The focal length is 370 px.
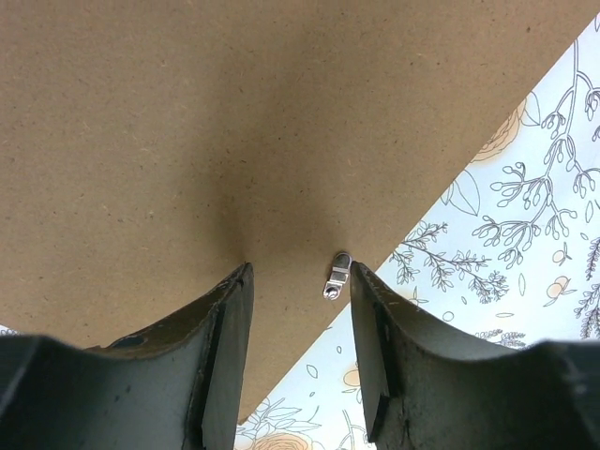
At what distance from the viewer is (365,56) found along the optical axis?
13.5 cm

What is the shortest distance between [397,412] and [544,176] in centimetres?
14.3

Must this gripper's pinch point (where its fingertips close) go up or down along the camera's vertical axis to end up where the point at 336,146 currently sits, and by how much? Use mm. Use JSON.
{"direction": "up", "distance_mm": 51}

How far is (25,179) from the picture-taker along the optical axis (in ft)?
0.425

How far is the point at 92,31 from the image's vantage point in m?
0.118

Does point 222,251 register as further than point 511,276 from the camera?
No

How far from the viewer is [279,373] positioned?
0.586 feet

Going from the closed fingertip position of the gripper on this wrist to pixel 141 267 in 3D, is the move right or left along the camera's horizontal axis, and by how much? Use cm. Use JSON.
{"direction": "left", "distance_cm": 6.5}

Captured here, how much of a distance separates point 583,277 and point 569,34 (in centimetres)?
12.3

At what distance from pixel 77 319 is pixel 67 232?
0.039 metres

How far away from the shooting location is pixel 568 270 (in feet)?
0.623

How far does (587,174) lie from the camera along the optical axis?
0.171m

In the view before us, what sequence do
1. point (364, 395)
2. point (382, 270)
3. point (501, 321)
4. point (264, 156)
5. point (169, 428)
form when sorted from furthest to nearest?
point (501, 321)
point (382, 270)
point (264, 156)
point (364, 395)
point (169, 428)

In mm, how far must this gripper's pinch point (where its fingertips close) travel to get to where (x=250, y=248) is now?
23

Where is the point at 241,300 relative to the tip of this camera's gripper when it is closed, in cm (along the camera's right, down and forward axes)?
(-1.9, 0.4, -3.1)

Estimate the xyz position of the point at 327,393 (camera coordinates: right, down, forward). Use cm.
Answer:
(1.1, 8.7, 19.0)

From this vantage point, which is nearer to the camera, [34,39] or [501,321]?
[34,39]

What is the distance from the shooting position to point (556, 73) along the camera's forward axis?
15.1cm

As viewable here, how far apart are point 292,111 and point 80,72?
0.073m

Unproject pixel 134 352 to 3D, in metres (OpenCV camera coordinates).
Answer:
(-0.030, 0.022, 0.065)

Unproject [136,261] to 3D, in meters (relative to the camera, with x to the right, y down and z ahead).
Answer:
(-0.068, 0.014, 0.147)

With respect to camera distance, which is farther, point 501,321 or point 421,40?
point 501,321

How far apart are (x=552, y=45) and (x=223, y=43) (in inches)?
5.07

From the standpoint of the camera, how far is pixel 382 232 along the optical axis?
0.528 feet

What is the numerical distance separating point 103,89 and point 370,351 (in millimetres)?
121

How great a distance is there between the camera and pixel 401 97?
5.60 inches

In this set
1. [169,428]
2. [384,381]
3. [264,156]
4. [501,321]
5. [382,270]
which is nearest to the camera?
[169,428]
